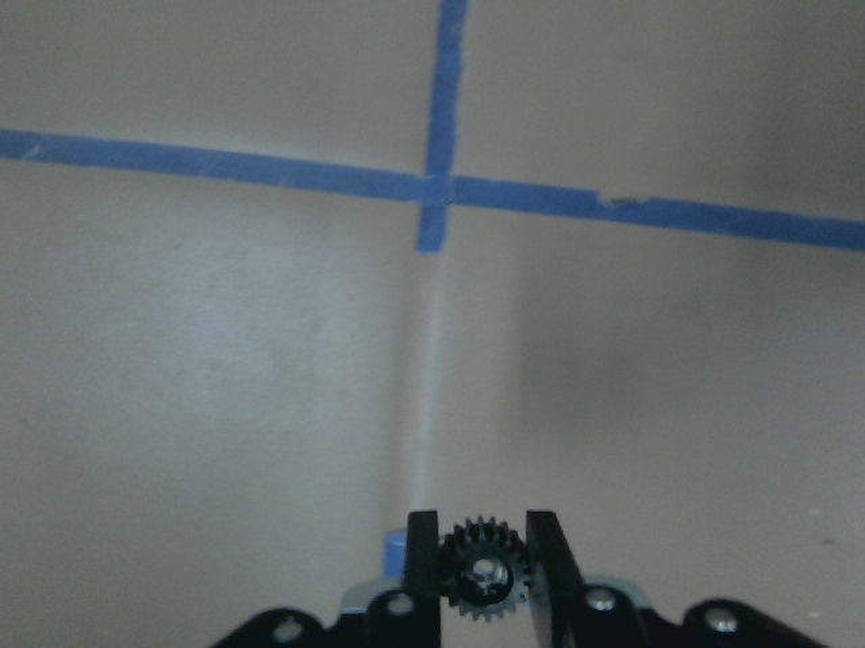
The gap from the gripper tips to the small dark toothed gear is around 2 cm.
